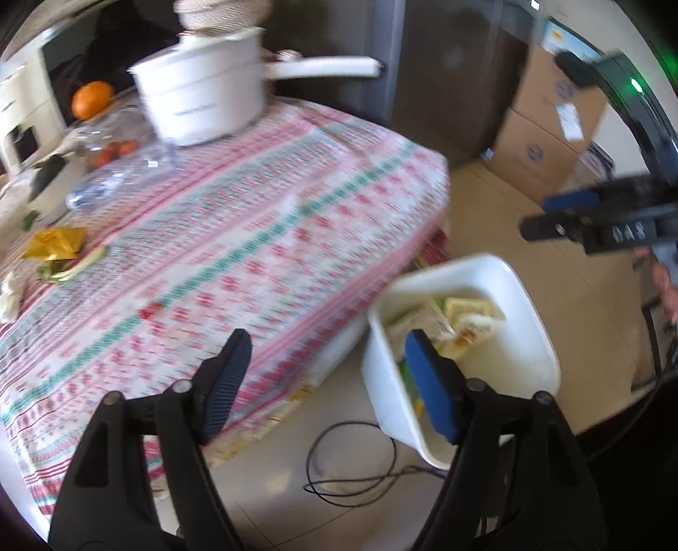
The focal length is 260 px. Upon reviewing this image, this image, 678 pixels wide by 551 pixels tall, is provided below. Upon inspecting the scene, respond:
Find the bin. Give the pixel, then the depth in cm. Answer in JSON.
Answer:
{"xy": [526, 297], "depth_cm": 27.5}

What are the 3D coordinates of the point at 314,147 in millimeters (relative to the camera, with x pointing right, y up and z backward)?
(-20, 173, -347)

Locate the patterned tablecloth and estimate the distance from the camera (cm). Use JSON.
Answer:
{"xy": [254, 221], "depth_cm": 27.2}

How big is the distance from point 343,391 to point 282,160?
412 millimetres

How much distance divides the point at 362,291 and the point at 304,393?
0.130 metres

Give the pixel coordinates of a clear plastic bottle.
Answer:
(110,178)

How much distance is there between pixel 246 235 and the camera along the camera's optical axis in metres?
0.261

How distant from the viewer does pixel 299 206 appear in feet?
0.915

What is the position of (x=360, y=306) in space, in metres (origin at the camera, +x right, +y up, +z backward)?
(0.030, -0.035, -0.233)

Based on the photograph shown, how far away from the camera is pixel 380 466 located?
1.233ft

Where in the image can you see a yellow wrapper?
(55, 242)

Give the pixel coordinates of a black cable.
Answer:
(352, 466)

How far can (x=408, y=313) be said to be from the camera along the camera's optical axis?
344 millimetres

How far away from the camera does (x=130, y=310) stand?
20.7 cm

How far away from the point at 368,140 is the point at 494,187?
0.748 meters

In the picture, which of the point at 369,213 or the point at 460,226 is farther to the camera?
the point at 460,226

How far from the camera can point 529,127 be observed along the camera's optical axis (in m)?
0.626

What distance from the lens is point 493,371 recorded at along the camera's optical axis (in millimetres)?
343

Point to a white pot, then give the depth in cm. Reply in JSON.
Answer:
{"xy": [204, 98], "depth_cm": 29.1}

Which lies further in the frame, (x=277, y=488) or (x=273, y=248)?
(x=277, y=488)

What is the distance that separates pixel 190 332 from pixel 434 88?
63.2cm

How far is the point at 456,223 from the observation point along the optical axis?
0.697 m

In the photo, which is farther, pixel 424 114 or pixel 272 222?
pixel 424 114
